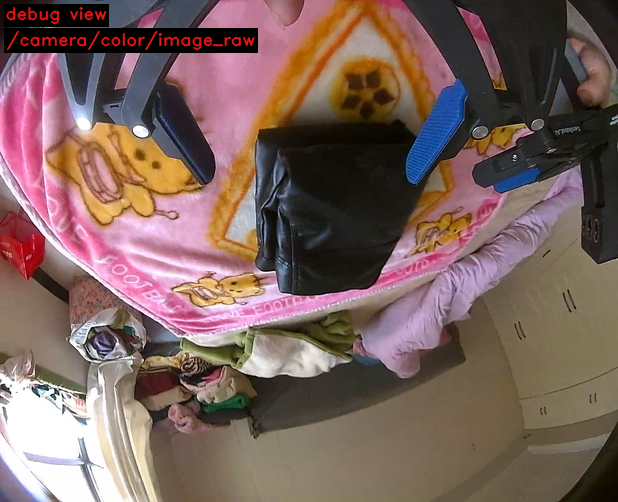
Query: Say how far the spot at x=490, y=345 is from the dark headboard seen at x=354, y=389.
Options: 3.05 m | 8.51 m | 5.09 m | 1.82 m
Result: 1.82 m
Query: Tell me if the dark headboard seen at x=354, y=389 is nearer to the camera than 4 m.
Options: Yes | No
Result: Yes
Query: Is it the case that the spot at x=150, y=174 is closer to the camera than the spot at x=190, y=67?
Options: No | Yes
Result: No
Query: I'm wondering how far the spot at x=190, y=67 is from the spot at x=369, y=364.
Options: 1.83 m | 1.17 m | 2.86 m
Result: 1.83 m
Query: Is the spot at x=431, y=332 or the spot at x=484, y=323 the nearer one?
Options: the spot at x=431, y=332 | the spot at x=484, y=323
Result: the spot at x=431, y=332
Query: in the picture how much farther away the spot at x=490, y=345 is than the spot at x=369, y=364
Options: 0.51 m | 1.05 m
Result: 0.51 m
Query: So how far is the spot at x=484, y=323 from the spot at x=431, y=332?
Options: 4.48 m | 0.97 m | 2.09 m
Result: 2.09 m
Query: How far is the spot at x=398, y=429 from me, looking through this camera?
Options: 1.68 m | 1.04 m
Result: 1.68 m
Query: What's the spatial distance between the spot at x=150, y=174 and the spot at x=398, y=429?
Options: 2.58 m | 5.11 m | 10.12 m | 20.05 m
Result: 2.58 m
